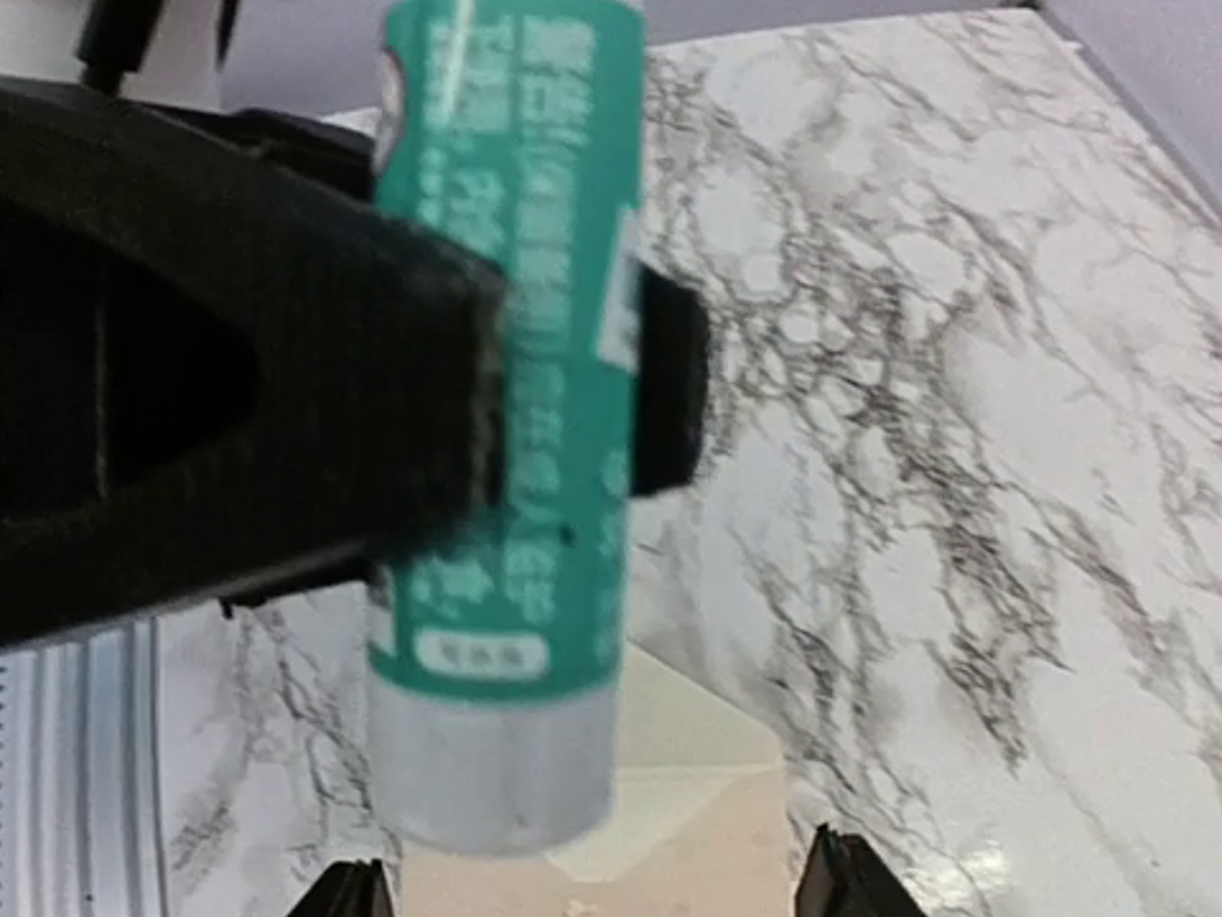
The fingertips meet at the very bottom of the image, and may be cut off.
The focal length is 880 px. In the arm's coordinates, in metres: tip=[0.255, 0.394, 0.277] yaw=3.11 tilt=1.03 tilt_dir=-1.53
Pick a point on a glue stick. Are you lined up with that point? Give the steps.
Glue stick: at (566, 362)
Where the gripper would land if lowered straight down: (574, 903)
Offset right in the picture ≈ 0.008 m
Offset up in the picture ≈ 0.026 m
Picture right, in the arm's axes = (cos(yaw), sin(yaw)) = (cos(3.11), sin(3.11)) = (-1.000, 0.032)
Picture up, in the arm's axes = (-sin(yaw), cos(yaw)) = (-0.032, -1.000)
Move = offset right · picture right + offset up · picture up = 0.008 · (-1.000, 0.032) + 0.026 · (-0.032, -1.000) = (-0.009, -0.026) m
New position = tip + move = (0.255, 0.394) + (-0.009, -0.026) = (0.246, 0.368) m
Length of the move = √((-0.009)² + (-0.026)²) = 0.028 m
Lined up (within 0.02 m)? 0.028 ≥ 0.02, so no
